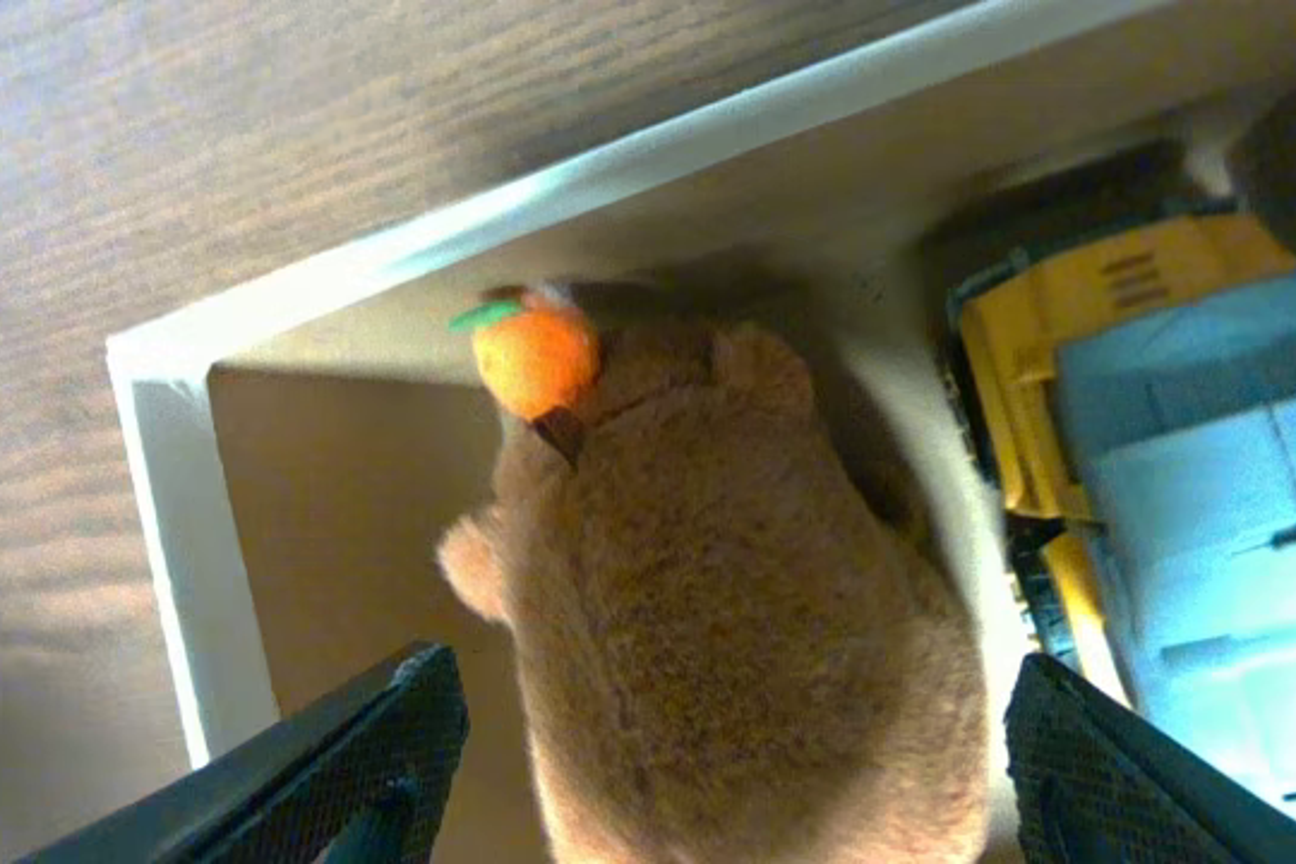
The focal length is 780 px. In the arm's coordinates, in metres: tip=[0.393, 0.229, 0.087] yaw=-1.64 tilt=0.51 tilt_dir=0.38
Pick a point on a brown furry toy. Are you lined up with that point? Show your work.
Brown furry toy: pixel (745, 637)
Going straight down, the gripper lands at: (735, 698)
Offset right in the image: about 0.002 m
Offset up in the image: about 0.007 m
Image right, in the arm's axes = (cos(yaw), sin(yaw)) = (cos(-1.64), sin(-1.64)) = (-0.069, -0.998)
Image up, in the arm's axes = (-sin(yaw), cos(yaw)) = (0.998, -0.069)
Move = offset right * image right + offset up * image up = 0.002 * (-0.069, -0.998) + 0.007 * (0.998, -0.069) = (0.007, -0.002) m
New position = tip + move = (0.393, 0.229) + (0.007, -0.002) = (0.400, 0.227) m
Distance to move = sqrt(0.007^2 + (-0.002)^2) = 0.007 m
Lined up (within 0.02 m)? 0.007 < 0.02, so yes
